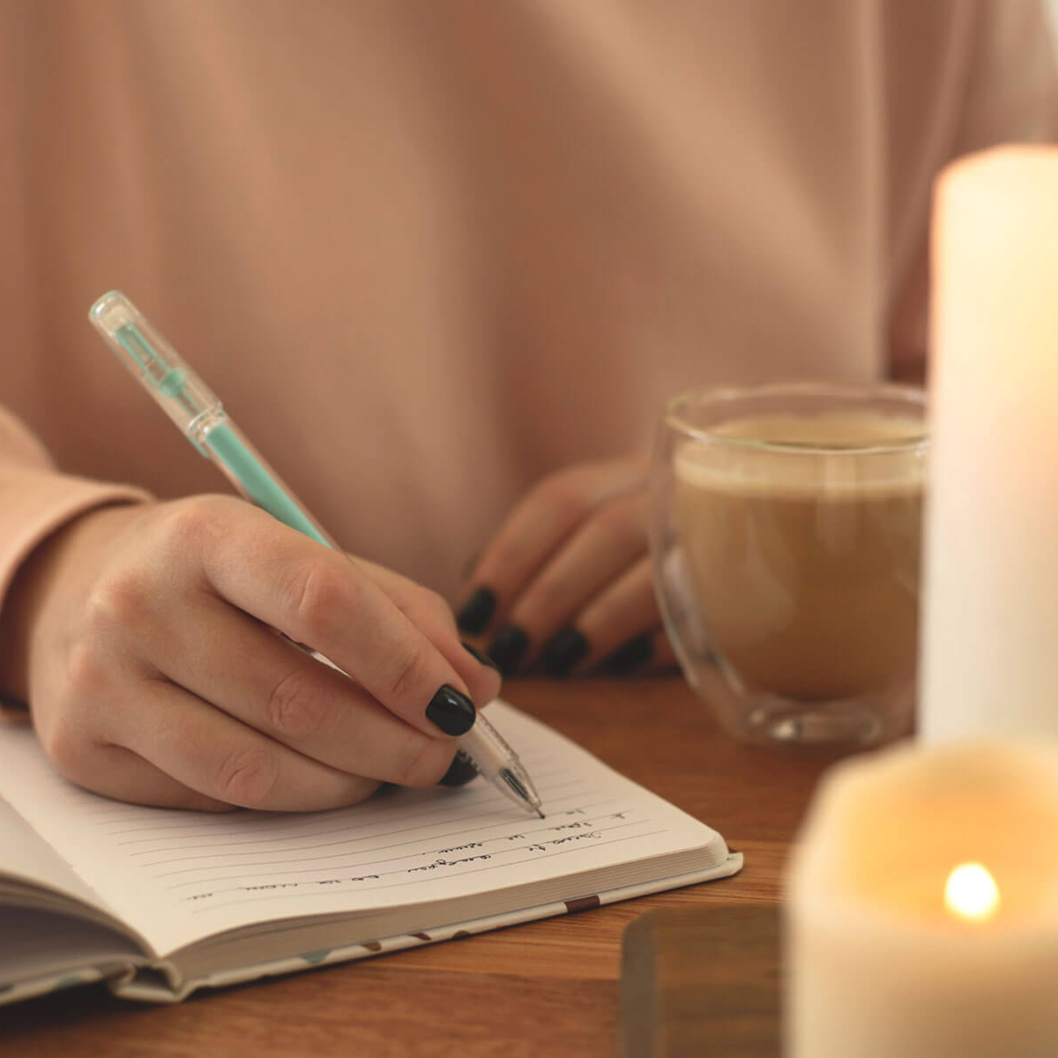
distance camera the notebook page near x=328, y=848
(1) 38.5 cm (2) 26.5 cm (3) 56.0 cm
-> (1)
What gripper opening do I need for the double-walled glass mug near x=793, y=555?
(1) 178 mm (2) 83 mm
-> (2)
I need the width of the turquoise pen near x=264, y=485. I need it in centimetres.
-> 0.8 cm
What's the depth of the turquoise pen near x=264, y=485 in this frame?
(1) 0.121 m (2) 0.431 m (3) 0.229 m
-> (2)
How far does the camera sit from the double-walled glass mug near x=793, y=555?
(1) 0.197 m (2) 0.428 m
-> (2)
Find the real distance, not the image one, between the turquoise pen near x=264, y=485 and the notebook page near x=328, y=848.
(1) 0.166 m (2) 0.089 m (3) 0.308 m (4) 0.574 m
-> (2)
